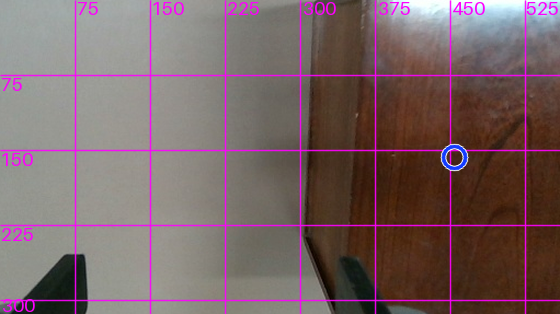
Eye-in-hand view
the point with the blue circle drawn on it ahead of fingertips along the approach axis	23 centimeters
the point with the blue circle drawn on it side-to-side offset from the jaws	right 21 centimeters
